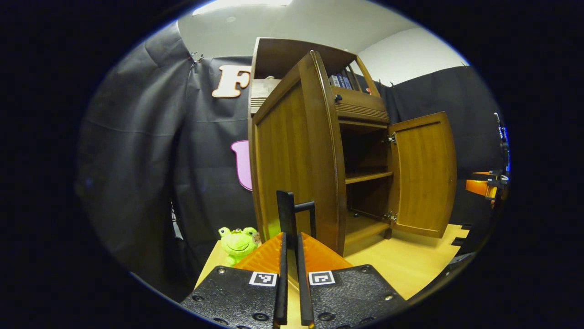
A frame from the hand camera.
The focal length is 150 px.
The spot at pixel (273, 272) has a depth from the camera of 2.6 inches.
The spot at pixel (315, 263) sits 3.1 inches from the camera.
The spot at pixel (339, 265) appears at a camera distance of 2.9 inches.
